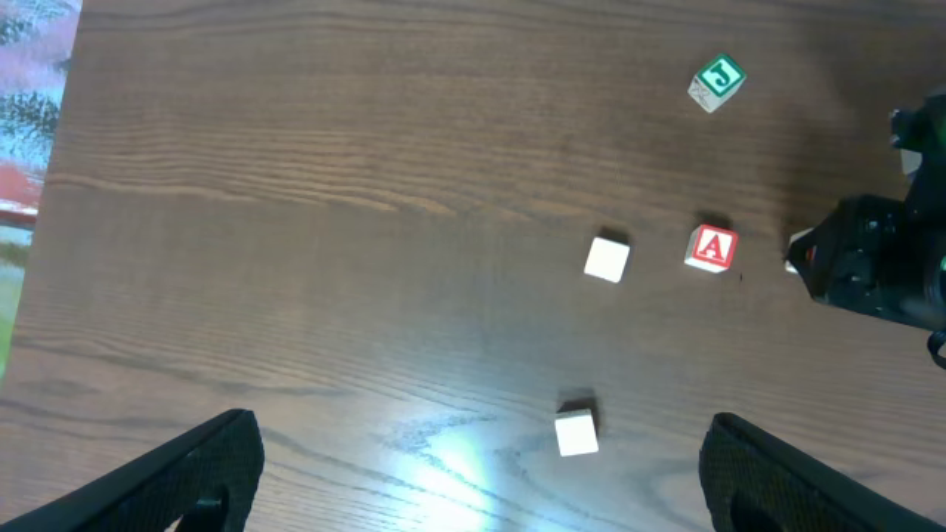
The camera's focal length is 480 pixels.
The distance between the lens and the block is 0.39m.
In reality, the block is 0.03m wide.
